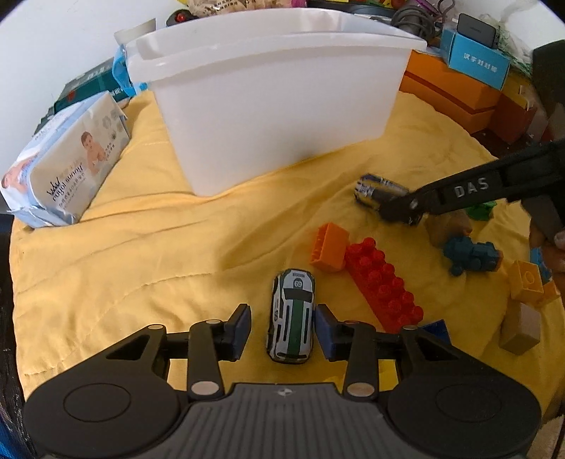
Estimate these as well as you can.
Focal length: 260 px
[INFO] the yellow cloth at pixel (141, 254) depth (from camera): 0.198 m
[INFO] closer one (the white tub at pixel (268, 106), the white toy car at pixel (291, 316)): the white toy car
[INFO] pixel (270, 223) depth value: 0.214 m
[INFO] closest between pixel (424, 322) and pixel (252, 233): pixel (424, 322)
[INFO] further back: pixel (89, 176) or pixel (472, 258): pixel (89, 176)
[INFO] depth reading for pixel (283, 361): 0.151 m
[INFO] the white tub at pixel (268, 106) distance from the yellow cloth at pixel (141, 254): 0.158 m
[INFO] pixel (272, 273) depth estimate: 0.191 m
